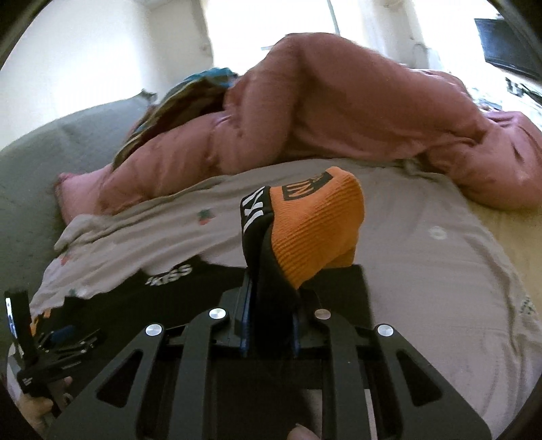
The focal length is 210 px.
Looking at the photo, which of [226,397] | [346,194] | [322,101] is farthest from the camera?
[322,101]

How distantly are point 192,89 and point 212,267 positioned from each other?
1.704 feet

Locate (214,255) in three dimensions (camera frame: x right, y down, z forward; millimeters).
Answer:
(-96, 57, 354)

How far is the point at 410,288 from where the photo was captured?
0.215 metres

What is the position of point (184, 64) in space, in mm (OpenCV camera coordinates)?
(-1104, -2070, 1955)

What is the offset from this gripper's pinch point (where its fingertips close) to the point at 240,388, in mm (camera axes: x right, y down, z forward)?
(-31, 134, 34)

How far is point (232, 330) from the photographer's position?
2.63 inches

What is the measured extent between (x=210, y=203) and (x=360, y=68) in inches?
17.72

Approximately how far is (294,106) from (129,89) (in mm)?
1942

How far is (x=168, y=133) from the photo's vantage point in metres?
0.536

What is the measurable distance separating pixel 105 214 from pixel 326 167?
0.704 meters

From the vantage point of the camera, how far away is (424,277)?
8.59 inches

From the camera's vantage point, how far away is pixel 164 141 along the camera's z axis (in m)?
0.525

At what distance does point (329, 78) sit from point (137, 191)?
0.578 m

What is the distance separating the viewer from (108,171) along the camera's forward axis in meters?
0.626

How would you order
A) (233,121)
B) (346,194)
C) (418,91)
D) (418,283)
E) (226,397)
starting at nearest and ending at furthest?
(346,194)
(226,397)
(418,283)
(418,91)
(233,121)

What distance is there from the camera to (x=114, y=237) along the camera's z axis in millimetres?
486

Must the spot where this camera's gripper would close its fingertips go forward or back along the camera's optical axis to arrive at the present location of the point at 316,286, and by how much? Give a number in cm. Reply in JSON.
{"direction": "forward", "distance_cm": 7.6}

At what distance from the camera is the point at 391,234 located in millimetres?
295

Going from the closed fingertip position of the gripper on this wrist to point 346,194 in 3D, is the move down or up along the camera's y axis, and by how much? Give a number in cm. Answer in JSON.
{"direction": "up", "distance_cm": 4.8}

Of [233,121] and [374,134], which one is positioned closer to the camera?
[374,134]

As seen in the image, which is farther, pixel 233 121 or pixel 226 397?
pixel 233 121

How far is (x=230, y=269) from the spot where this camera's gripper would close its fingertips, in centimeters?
20.4

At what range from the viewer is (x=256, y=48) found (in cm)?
186.2

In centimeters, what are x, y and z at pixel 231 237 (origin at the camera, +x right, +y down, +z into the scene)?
(-6.9, 2.7, 37.7)

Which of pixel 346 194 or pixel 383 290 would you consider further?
pixel 383 290

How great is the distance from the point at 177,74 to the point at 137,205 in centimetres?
257.4
